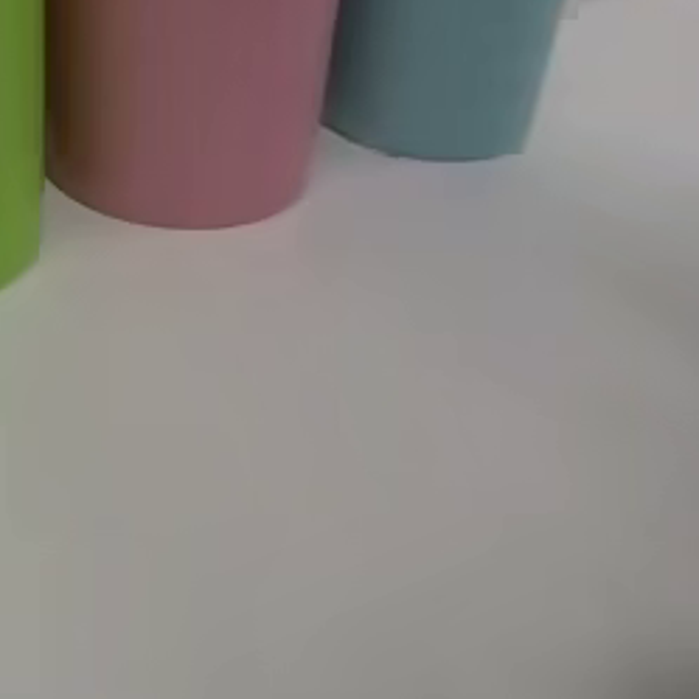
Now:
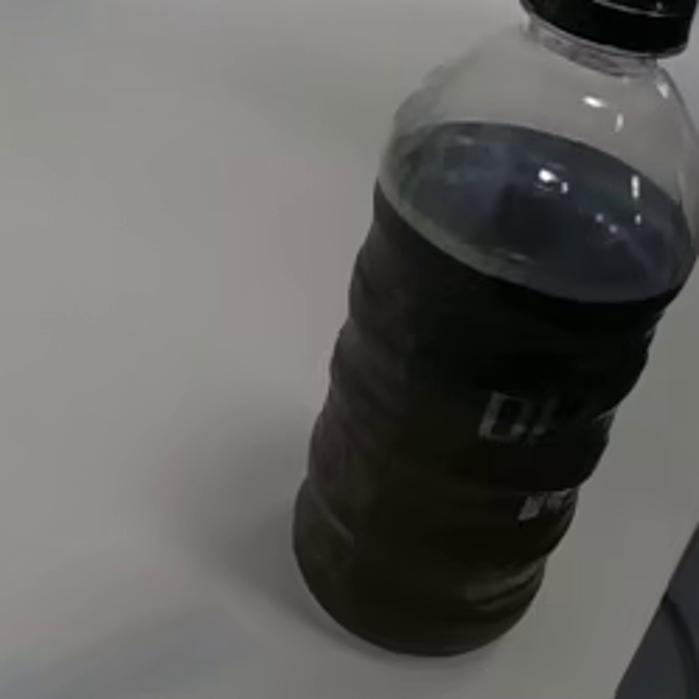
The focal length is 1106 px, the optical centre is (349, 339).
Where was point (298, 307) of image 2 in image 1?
out of view
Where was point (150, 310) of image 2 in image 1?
[584, 531]
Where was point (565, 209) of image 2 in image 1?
out of view
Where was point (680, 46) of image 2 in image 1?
out of view
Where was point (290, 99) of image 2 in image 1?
out of view
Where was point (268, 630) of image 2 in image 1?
out of view
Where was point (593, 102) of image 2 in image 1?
out of view
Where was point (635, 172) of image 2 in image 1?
out of view
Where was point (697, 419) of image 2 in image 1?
out of view
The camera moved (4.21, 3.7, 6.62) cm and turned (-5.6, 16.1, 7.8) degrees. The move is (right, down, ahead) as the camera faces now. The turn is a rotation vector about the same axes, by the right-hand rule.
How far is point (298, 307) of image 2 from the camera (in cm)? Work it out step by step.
Match in image 1: out of view, so can't triangulate
Estimated depth ≈ 38.7 cm
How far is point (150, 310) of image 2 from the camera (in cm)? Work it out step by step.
Match in image 1: (584, 531)
Lens distortion: small
With the camera's turn undone = (584, 531) rotated by (5.6, -16.1, -7.8) degrees = (285, 406)
Disparity in x = 285 − 150 = 135 px
Pixels from centre = 285 − 349 = -64 px
Depth = (focal length × move right − pixels from centre × move ahead) ÷ disparity = (1106 × 4.21 − (-64) × 6.62) ÷ 135 = (4656.26 − (-423.68)) ÷ 135 = 5079.94 ÷ 135 = 37.6 cm
